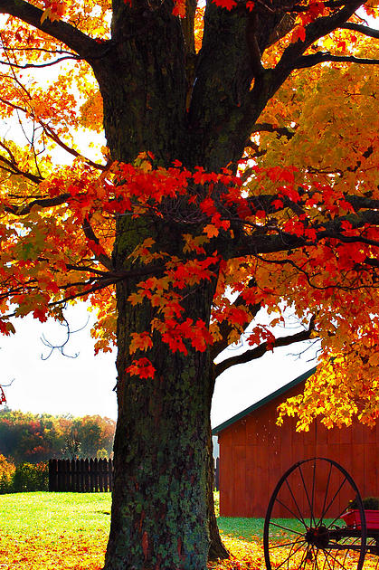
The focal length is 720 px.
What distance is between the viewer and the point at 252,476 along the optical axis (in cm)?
2429

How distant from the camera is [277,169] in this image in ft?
24.6

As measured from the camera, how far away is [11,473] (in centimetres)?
3797

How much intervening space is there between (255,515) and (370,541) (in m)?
14.3

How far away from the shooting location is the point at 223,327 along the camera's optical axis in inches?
546

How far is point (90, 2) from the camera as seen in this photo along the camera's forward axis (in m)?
11.7

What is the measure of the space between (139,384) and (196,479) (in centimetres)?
133

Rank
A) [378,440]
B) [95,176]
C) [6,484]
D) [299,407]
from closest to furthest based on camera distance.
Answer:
[95,176], [299,407], [378,440], [6,484]

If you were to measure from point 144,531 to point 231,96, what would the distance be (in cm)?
554

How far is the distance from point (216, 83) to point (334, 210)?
2.28 metres

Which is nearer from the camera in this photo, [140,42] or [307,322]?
[140,42]

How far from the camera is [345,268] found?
895 cm

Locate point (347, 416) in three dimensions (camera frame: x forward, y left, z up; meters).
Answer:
(18.31, -3.97, -3.30)

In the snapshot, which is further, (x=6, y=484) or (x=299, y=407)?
(x=6, y=484)

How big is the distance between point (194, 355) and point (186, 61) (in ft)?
15.3

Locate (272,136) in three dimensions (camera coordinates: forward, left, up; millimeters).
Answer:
(12589, -1452, 2599)

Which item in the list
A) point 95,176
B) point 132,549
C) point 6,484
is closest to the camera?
point 132,549

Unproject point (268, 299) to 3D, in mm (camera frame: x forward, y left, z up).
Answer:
(11172, -1211, -228)

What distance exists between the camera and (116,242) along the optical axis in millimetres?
9676

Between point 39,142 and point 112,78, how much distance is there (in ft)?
16.7

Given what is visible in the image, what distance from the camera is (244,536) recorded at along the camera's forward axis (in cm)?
1839

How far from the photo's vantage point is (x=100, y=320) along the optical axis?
15.8 meters
